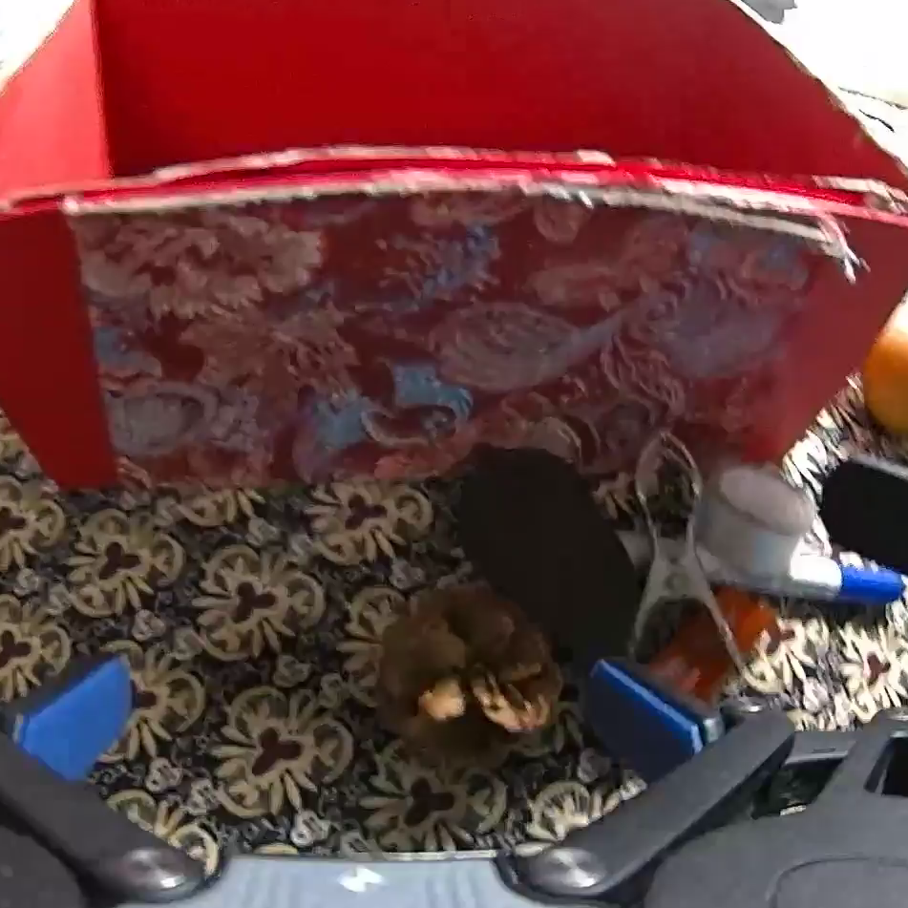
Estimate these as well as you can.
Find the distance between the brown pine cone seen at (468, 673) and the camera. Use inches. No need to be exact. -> 7 inches
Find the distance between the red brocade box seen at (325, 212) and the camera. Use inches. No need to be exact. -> 6 inches
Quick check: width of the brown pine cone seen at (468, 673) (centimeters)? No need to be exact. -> 5 centimeters
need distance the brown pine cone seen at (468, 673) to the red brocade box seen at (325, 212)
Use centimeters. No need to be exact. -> 12 centimeters
